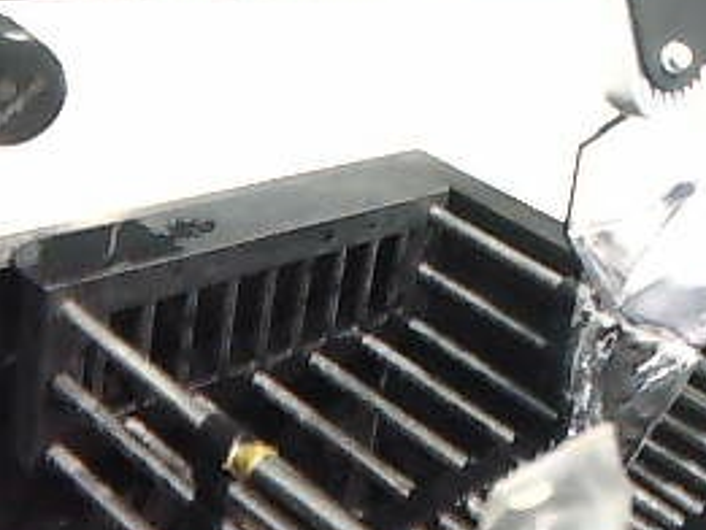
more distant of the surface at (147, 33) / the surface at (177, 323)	the surface at (147, 33)
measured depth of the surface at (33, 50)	45.5 centimetres
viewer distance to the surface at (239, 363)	56.4 centimetres
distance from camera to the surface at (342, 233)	57.0 centimetres
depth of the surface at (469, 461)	53.1 centimetres
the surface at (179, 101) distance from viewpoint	67.9 centimetres
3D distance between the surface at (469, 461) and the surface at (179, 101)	26.6 centimetres
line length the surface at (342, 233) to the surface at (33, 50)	16.8 centimetres
